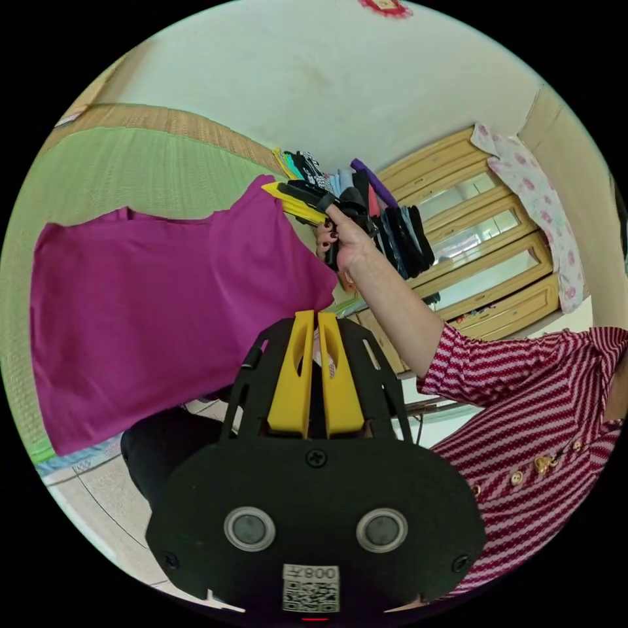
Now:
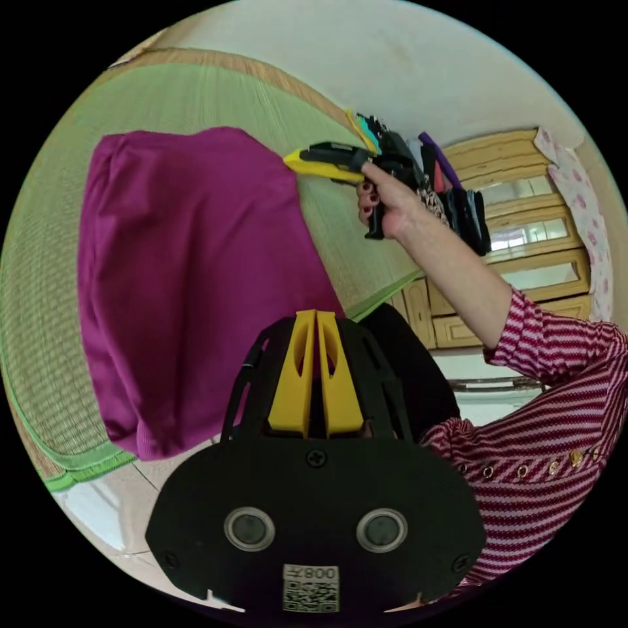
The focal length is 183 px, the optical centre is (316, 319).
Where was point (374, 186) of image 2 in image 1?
moved
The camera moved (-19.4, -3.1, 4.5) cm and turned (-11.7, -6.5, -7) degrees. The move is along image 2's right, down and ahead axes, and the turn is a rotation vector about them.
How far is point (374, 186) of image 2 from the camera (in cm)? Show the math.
Same point in image 1: it moved, so can't triangulate
Depth by eye ≈ 19.7 cm
